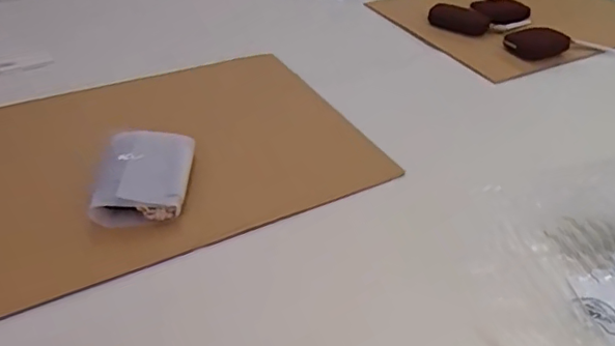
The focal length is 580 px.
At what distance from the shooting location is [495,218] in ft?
2.121

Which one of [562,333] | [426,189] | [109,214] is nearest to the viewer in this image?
[562,333]

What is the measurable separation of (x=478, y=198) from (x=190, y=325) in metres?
0.345

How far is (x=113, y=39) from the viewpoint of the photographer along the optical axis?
47.66 inches

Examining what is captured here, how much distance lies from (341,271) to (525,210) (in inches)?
8.94

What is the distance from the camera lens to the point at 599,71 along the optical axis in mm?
954

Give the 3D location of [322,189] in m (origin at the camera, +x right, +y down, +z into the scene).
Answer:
(0.018, 0.019, 0.687)

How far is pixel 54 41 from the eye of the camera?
44.33 inches

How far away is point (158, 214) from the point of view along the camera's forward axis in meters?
0.628

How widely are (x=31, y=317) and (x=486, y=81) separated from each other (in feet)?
2.377

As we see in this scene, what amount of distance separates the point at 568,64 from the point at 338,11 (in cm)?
45.2

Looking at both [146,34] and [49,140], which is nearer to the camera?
[49,140]

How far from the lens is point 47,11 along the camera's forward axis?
1.071 metres

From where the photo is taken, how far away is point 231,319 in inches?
22.61

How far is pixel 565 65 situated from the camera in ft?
3.208

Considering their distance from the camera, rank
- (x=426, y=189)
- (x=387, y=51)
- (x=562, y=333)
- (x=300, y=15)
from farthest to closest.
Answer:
(x=300, y=15), (x=387, y=51), (x=426, y=189), (x=562, y=333)

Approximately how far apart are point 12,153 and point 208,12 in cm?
56.9

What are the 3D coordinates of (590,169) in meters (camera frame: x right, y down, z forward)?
(0.356, -0.005, 0.709)

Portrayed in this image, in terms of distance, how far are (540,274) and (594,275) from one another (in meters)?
0.057

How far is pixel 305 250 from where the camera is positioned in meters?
0.633

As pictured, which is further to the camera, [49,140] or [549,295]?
[49,140]

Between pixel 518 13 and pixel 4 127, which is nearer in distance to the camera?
pixel 4 127

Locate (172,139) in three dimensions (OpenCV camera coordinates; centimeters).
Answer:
(-16.0, -4.1, 71.0)
